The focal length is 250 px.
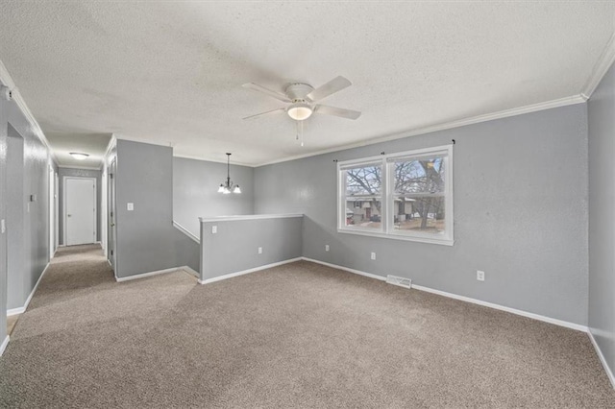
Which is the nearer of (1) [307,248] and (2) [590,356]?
(2) [590,356]

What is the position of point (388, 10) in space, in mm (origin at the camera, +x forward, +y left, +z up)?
(1443, -464, 1111)

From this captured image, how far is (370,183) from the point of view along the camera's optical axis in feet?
15.2

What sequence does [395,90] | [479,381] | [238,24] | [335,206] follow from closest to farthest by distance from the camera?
[238,24], [479,381], [395,90], [335,206]

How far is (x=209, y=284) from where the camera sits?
4.00 metres

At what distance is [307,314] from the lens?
9.78 feet

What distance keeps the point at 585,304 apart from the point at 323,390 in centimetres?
287

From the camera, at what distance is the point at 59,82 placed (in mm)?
2316

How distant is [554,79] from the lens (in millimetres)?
2262

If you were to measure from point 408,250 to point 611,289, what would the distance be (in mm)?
2167

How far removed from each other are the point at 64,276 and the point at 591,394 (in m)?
6.67

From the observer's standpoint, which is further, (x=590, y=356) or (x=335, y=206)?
(x=335, y=206)

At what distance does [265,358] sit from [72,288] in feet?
11.8

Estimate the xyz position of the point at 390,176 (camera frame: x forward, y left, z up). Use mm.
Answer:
(4258, -1400, 477)

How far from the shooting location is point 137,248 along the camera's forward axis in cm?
438

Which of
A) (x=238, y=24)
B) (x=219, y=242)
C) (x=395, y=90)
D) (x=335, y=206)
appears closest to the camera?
(x=238, y=24)

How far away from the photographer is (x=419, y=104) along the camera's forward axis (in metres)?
2.83

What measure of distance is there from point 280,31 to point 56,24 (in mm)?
1374

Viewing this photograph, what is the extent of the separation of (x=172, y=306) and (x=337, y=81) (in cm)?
318

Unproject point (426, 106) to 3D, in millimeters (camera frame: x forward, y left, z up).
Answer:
(2885, -1354, 1124)

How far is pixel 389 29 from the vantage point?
5.25ft

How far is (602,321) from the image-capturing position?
7.07ft

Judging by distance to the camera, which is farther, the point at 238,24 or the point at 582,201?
the point at 582,201
